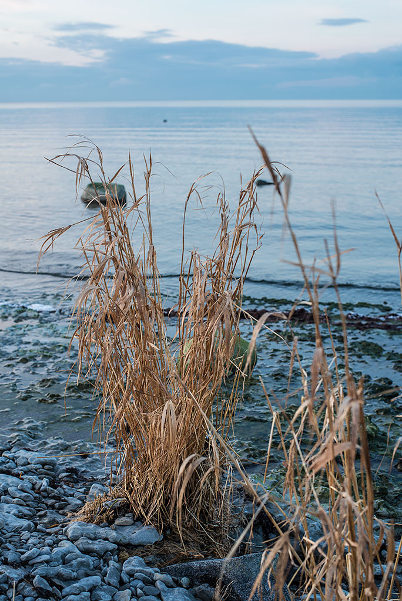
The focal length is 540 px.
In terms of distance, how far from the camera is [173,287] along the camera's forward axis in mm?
9414

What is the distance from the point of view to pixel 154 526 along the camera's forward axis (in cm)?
269

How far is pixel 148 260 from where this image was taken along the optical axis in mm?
2535

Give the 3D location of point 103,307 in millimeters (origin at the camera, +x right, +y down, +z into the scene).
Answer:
(-454, 34, 2514)

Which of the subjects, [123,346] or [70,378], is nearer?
[123,346]

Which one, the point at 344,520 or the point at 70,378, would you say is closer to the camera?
the point at 344,520

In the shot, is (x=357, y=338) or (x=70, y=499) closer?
(x=70, y=499)

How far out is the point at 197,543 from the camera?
2646 millimetres

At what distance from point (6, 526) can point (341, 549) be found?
1.90 metres

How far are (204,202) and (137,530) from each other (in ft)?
46.7

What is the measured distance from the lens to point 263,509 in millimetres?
2967

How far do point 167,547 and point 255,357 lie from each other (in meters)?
2.90

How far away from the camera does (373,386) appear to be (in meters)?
5.57

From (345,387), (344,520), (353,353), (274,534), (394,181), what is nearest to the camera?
(344,520)

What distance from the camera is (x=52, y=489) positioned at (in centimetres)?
321

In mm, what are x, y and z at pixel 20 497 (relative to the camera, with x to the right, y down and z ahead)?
(-1007, 1102, 3002)

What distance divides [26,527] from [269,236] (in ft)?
41.2

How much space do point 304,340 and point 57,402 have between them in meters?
3.34

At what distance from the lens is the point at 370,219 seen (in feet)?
54.1

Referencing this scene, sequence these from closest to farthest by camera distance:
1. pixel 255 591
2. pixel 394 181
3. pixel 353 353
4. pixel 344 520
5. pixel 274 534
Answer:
1. pixel 344 520
2. pixel 255 591
3. pixel 274 534
4. pixel 353 353
5. pixel 394 181

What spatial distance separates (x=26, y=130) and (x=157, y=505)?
63771 millimetres

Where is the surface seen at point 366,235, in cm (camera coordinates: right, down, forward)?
(449, -178, 1463)

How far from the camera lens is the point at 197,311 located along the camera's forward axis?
8.35ft
